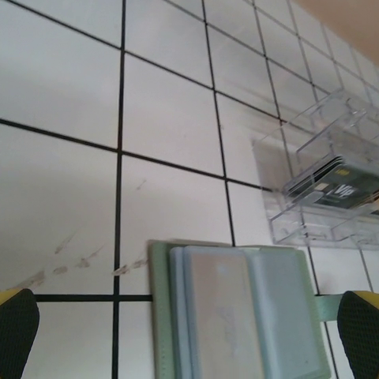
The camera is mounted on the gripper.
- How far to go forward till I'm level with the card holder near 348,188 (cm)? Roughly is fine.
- About 18 cm
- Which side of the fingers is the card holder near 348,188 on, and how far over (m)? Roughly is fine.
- Right 0.15 m
